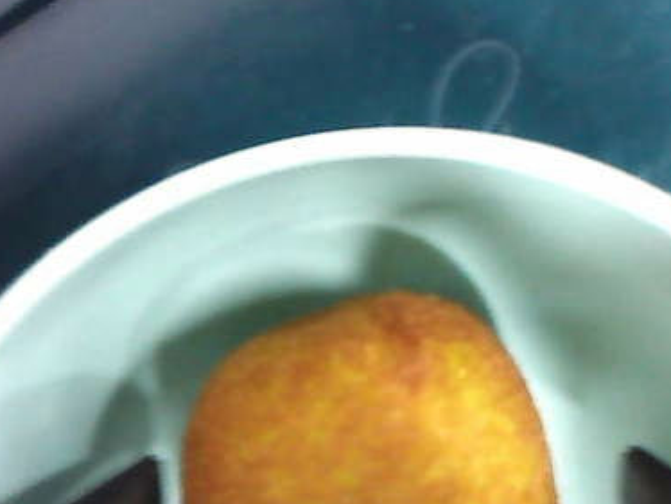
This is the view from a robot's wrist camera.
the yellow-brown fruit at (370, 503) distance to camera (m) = 0.102
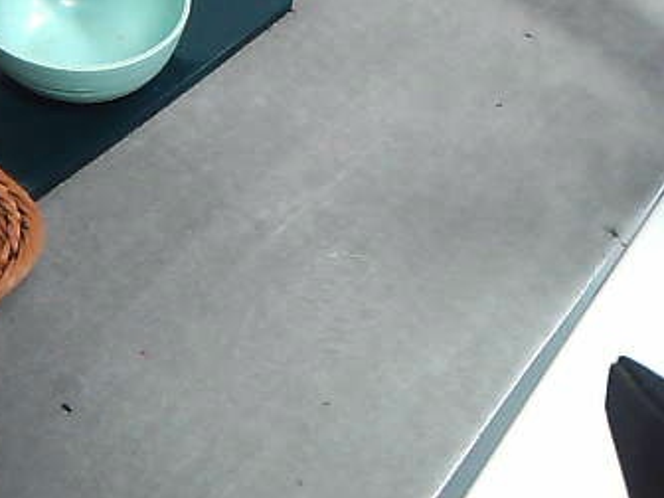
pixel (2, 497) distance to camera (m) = 0.393
